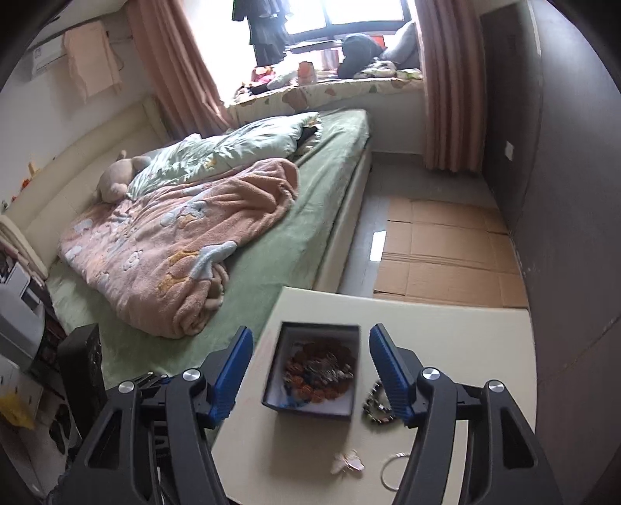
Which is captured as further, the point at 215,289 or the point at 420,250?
the point at 420,250

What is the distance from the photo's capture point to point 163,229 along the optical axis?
0.545 m

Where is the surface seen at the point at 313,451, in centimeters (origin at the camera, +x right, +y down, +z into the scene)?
(0.3, 23.5, 23.7)

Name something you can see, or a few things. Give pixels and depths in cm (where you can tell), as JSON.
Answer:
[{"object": "dark wall", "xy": [562, 194]}, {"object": "black jewelry box", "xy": [306, 408]}, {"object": "dark bead bracelet", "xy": [374, 403]}, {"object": "brown bead bracelet", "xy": [321, 373]}, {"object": "cream table", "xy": [446, 330], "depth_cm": 30.7}, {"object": "thin ring", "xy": [389, 472]}]

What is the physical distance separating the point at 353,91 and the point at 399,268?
4.029 ft

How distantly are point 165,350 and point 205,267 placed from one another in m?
0.188

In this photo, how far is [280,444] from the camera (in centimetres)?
24.9

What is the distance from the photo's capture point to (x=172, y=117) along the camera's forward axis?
1649mm

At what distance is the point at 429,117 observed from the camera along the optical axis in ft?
3.620

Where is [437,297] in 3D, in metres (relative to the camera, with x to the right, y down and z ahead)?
(0.492, 0.122, 0.826)

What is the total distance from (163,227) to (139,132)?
203.3 cm

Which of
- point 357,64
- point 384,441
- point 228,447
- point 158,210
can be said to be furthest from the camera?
point 357,64

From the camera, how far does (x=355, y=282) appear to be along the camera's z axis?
96.9 centimetres

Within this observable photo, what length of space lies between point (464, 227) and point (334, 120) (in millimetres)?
905

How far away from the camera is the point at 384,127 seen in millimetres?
1407

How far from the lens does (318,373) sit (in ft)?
0.958

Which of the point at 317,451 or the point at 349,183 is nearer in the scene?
the point at 317,451

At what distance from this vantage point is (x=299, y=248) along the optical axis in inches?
20.68
